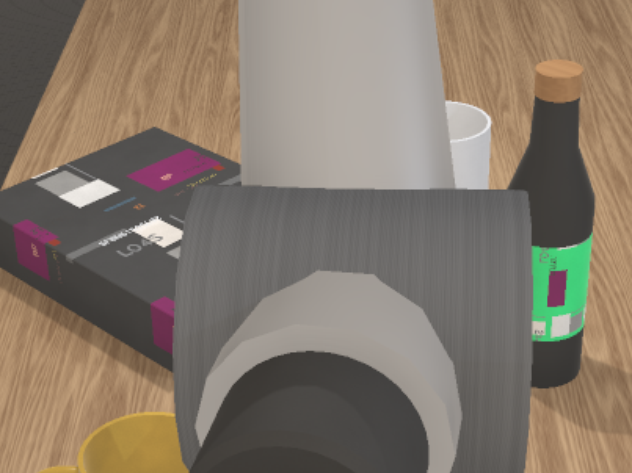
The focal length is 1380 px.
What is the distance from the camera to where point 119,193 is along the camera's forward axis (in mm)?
1146

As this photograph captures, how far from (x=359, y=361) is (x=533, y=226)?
54.7 centimetres

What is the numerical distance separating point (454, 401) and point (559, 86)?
510mm

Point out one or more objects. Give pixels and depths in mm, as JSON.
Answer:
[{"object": "bottle", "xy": [557, 223], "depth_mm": 919}]

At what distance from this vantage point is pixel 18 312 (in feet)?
3.563

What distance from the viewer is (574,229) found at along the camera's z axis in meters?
0.925

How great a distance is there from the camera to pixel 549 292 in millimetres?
946

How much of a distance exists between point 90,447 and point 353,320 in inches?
18.10

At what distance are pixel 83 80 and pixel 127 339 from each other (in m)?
0.528

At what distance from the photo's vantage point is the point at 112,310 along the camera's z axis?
40.88 inches

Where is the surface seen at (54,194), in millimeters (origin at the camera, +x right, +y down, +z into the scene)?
(-219, -35, 1146)

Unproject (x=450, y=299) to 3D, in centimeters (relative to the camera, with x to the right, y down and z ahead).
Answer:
(4.1, 1.9, 42.1)

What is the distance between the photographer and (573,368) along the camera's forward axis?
3.241ft

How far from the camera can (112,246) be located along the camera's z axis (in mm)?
1068

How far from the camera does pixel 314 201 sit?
45.0cm
